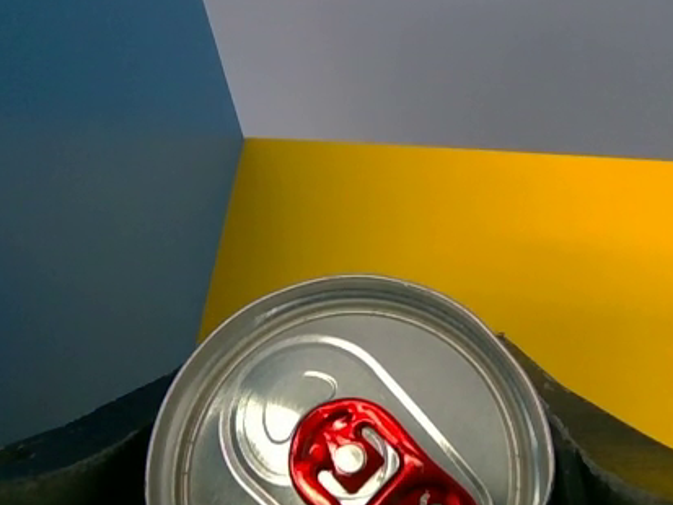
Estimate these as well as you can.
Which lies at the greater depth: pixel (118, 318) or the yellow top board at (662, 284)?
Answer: the yellow top board at (662, 284)
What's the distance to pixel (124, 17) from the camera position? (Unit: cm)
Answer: approx. 16.4 cm
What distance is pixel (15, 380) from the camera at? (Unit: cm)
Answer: approx. 12.9 cm
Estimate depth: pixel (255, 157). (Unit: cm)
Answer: approx. 27.3 cm
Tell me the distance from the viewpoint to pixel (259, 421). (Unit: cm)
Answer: approx. 8.2 cm
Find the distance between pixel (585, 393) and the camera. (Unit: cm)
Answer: approx. 21.2 cm
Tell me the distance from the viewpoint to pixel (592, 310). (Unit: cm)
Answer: approx. 22.6 cm
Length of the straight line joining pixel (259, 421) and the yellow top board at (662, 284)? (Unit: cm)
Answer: approx. 19.8 cm
